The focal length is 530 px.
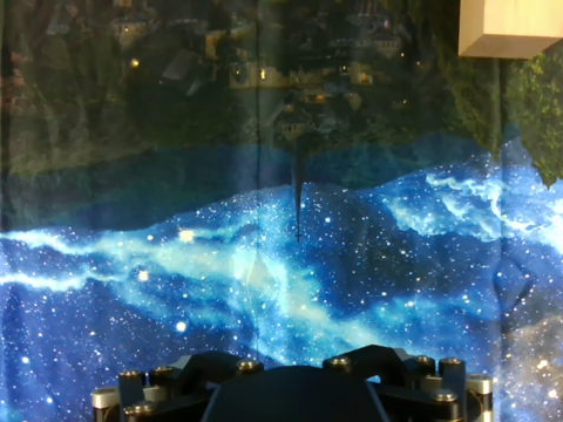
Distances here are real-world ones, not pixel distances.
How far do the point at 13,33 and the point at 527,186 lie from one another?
0.443 metres

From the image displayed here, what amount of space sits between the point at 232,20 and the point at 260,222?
0.552ft

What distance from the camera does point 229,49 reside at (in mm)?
443

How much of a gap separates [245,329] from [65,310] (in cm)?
15.1

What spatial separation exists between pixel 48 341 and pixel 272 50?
304mm

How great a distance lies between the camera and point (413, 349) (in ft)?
1.439

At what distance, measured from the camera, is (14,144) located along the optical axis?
446 millimetres

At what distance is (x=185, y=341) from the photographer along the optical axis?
17.45 inches

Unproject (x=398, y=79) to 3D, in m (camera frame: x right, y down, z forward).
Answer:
(0.097, -0.110, 0.440)

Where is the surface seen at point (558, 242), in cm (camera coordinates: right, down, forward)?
(23.2, 2.6, 43.7)

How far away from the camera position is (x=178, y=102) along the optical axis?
444 mm

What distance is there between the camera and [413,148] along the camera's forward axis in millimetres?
440

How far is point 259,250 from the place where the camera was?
1.450ft

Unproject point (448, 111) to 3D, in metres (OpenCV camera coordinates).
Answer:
(0.139, -0.082, 0.439)

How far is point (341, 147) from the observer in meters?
0.441

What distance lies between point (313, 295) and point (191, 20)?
25.0cm

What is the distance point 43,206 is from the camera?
44.5cm

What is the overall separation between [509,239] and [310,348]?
0.623 ft
